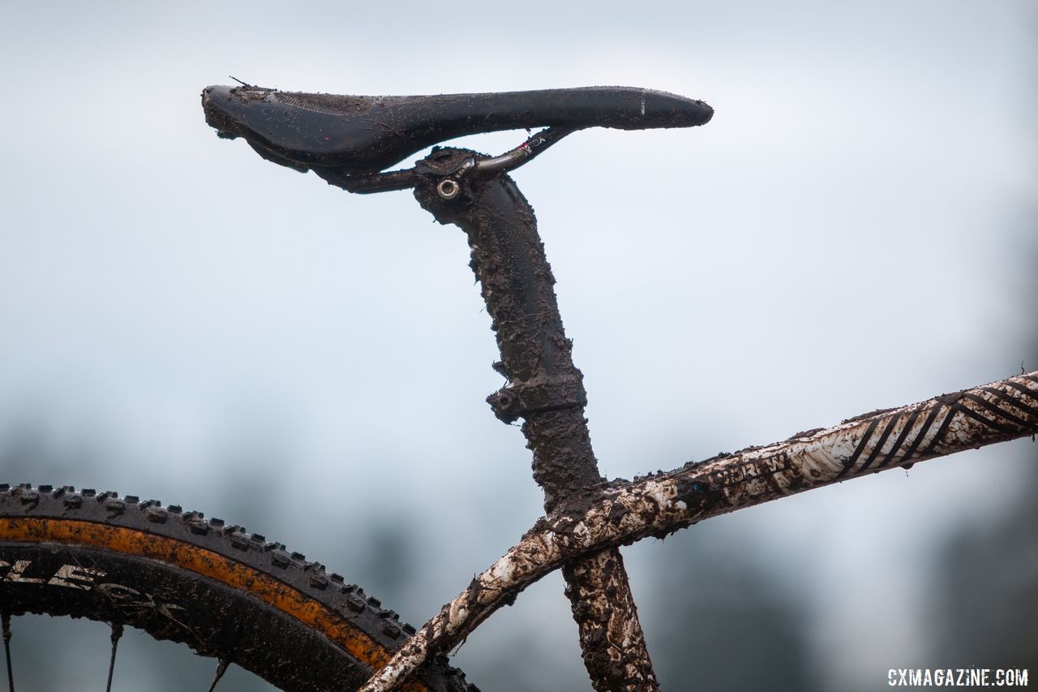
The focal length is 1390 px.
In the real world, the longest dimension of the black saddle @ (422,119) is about 268mm.
